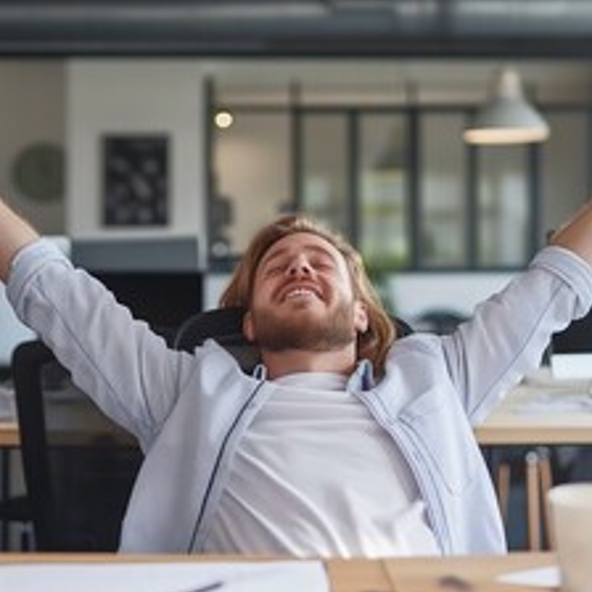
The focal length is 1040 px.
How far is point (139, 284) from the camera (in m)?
2.91
